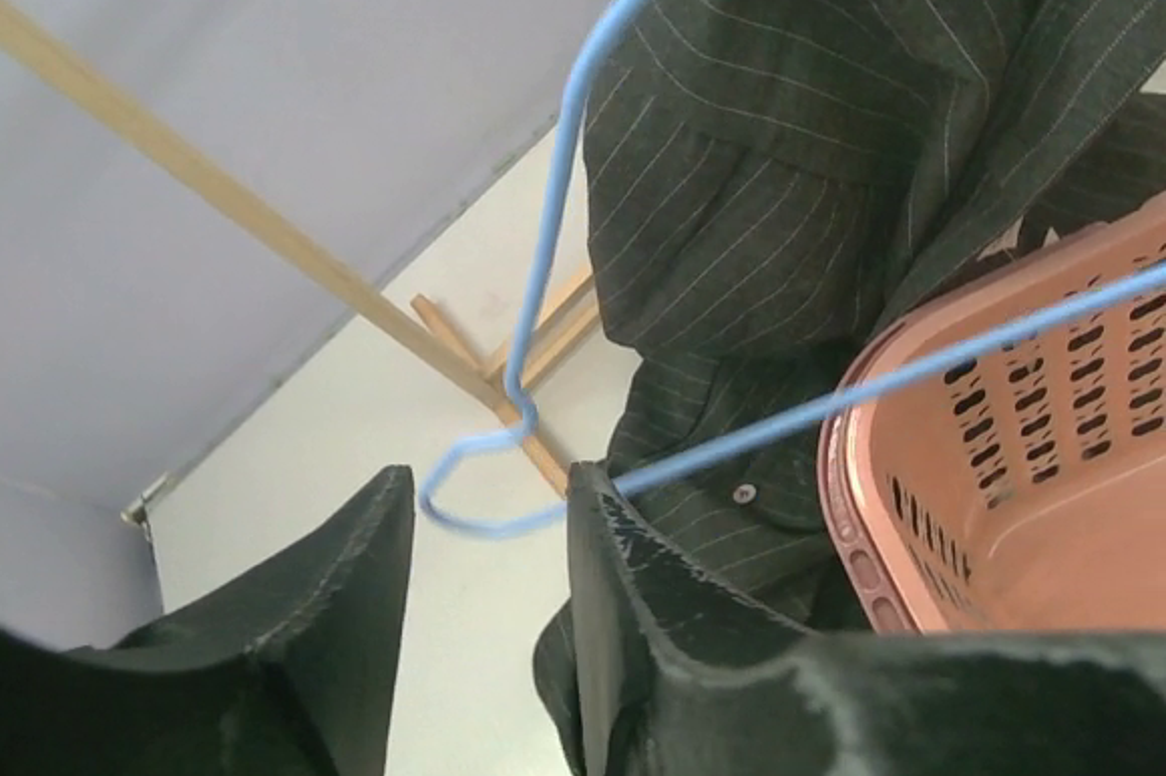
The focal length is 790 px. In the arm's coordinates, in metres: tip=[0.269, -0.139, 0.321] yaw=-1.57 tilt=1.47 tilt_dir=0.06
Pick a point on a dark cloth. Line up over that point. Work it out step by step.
Dark cloth: at (899, 63)
Spot straight below the gripper: (842, 727)
Gap right in the image ~ 0.099 m
Gap up in the image ~ 0.126 m
Image right, in the arm's axes = (cos(yaw), sin(yaw)) = (cos(-1.57), sin(-1.57)) = (0.001, -1.000)
Image up, in the arm's axes = (-sin(yaw), cos(yaw)) = (1.000, 0.001)
Move = gap right * image right + gap up * image up = 0.099 * (0.001, -1.000) + 0.126 * (1.000, 0.001) = (0.126, -0.099) m
Goal = tip + move = (0.269, -0.139) + (0.126, -0.099) = (0.395, -0.238) m
Distance to move = sqrt(0.126**2 + (-0.099)**2) = 0.160 m
Lined up before the move (within 0.02 m)? 0.160 >= 0.02, so no
